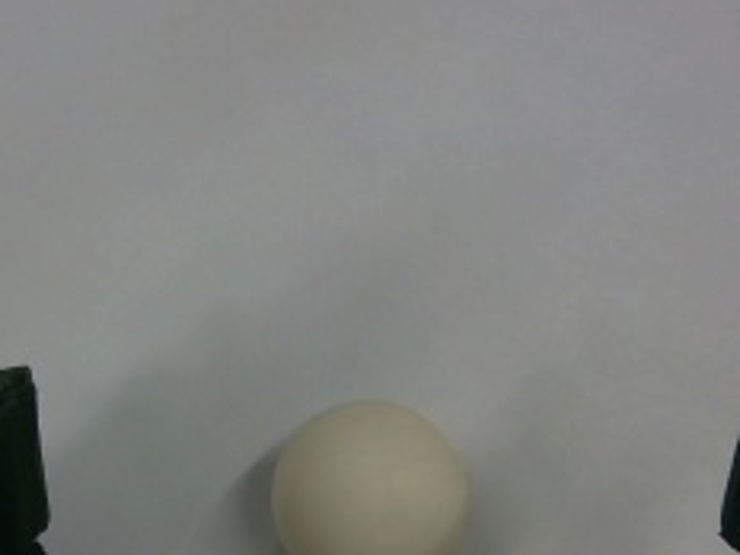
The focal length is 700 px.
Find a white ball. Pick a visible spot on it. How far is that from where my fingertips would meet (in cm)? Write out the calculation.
Where the fingertips would meet: pixel (378, 416), depth ~ 11.4 cm
White ball: pixel (368, 499), depth ~ 12.9 cm
Forward = object depth - fingertip depth = 12.9 - 11.4 = 1.5 cm
Right of the fingertips ~ 0.0 cm
Down from the fingertips ~ 1.6 cm
Distance = sqrt(forward**2 + right**2 + down**2) = sqrt(1.5**2 + 0.0**2 + 1.6**2) = 2.2 cm
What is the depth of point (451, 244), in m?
0.197
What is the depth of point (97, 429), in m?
0.173
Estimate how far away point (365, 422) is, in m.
0.136
